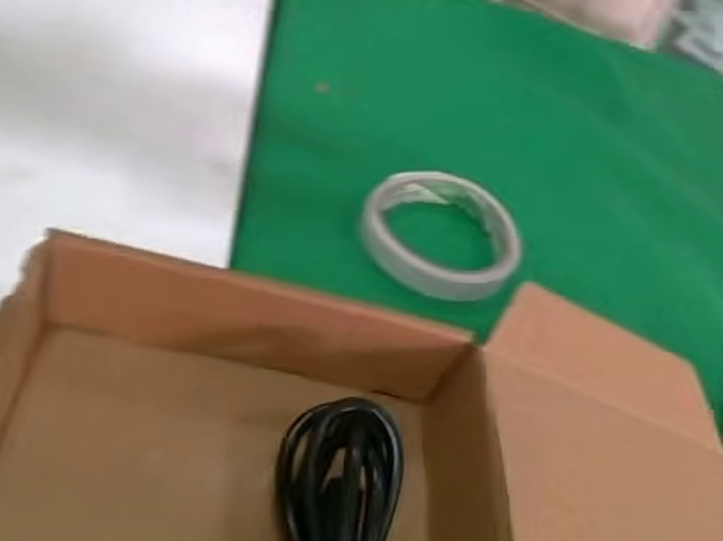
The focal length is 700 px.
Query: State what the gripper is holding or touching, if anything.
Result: Nothing visible; no gripper in view
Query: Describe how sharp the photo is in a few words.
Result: Somewhat blurry and soft
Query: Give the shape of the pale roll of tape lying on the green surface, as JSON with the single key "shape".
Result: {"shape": "ring"}
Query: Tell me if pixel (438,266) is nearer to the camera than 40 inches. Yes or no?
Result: yes
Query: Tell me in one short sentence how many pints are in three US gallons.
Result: There are 24 US pints in three US gallons.
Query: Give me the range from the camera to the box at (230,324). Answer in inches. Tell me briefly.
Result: Around 11.6 inches.
